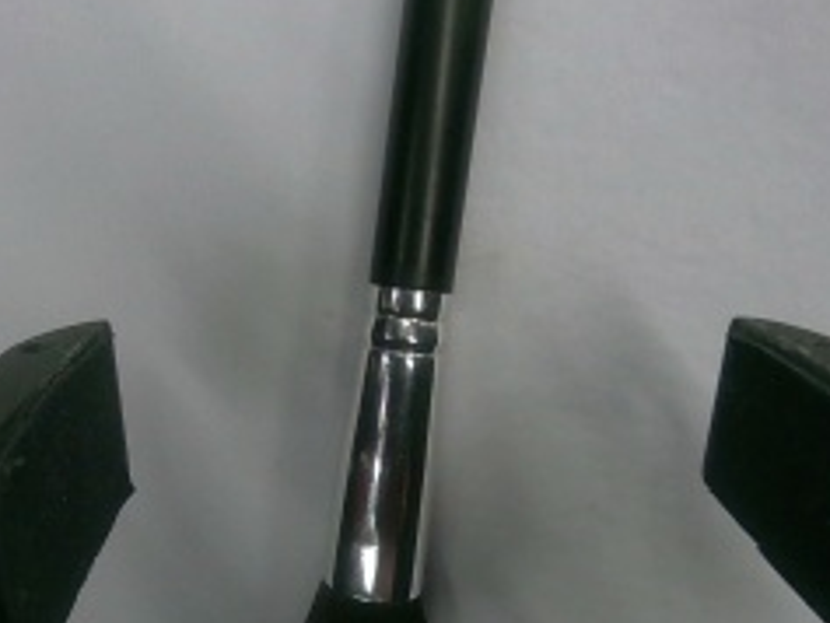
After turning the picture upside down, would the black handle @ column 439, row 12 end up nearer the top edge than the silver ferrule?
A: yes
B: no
B
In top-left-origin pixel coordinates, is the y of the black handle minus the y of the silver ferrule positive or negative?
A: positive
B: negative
B
